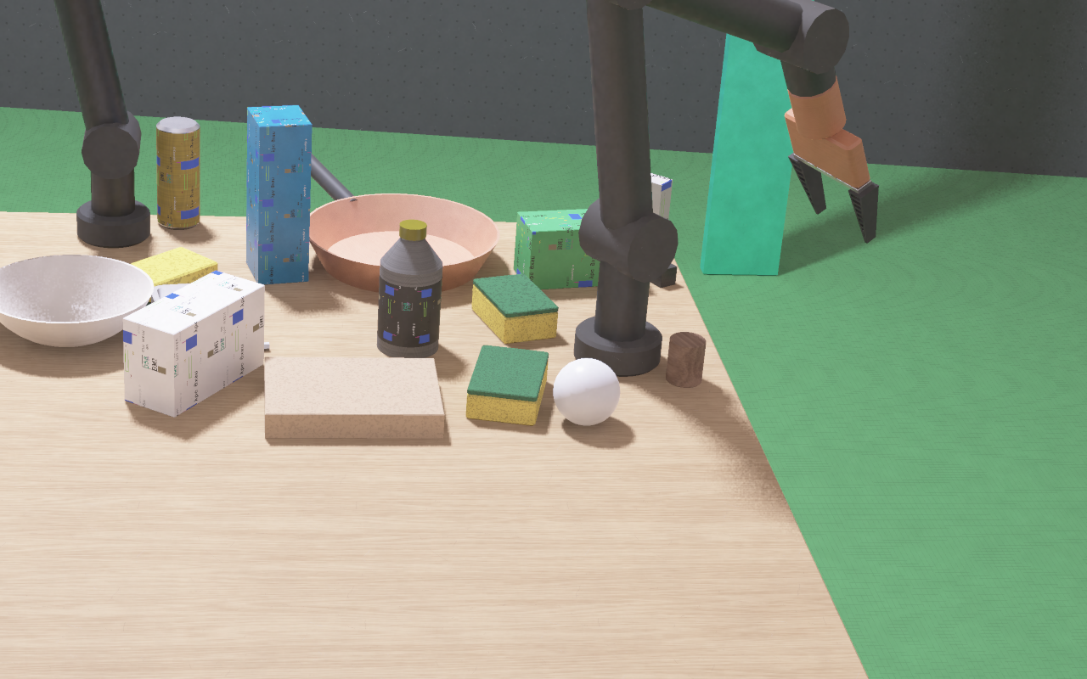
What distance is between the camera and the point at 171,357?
2.007 meters

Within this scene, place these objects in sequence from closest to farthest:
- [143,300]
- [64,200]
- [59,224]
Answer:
[143,300] → [59,224] → [64,200]

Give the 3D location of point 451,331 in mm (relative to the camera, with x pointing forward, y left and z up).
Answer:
(2273, 106, 9)

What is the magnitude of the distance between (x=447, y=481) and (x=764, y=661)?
0.401 m

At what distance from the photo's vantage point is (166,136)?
2.432 m

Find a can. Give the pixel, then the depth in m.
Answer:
(178, 173), 2.451 m

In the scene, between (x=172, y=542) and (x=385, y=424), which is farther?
(x=385, y=424)

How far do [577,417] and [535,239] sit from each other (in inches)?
14.65

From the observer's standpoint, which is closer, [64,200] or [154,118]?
[64,200]

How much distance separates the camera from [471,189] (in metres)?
5.230

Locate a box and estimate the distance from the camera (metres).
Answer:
(278, 193), 2.309 metres

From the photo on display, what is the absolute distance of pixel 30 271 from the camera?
2243 millimetres

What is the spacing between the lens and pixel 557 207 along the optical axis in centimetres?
515.7

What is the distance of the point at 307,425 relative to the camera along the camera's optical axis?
200.8cm

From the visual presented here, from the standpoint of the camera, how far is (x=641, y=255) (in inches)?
84.18

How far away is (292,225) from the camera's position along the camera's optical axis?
2.332 m

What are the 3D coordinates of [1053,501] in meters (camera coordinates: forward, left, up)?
(3.905, -1.004, -0.319)

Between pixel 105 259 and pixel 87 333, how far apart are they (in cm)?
16.2

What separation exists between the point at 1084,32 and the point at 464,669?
168.32 inches
